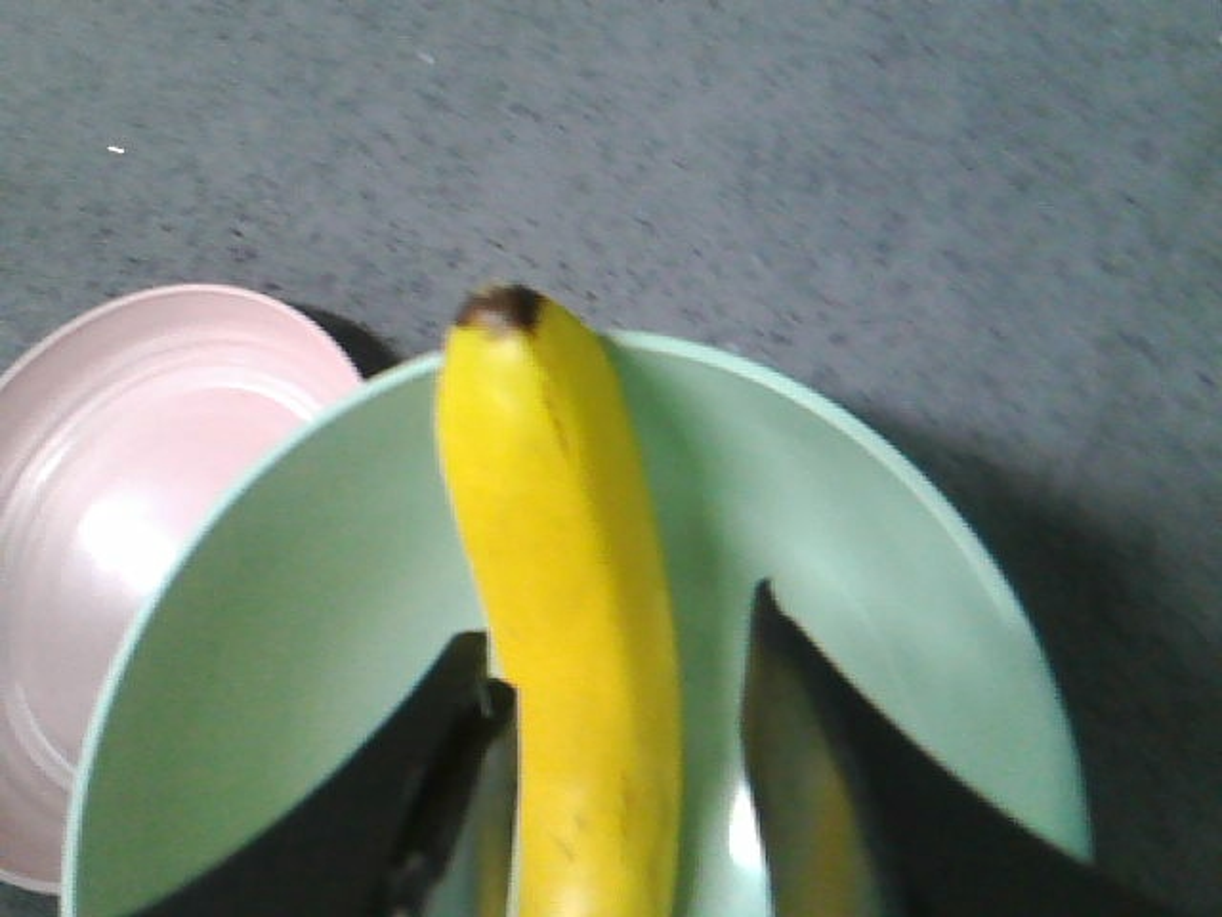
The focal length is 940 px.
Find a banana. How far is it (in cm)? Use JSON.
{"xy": [537, 444], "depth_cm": 17.2}
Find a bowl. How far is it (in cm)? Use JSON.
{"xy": [319, 591], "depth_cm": 23.8}
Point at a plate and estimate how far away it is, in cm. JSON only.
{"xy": [142, 409], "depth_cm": 34.8}
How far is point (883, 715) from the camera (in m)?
0.09
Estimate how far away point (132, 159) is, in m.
0.40
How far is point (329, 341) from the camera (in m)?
0.30
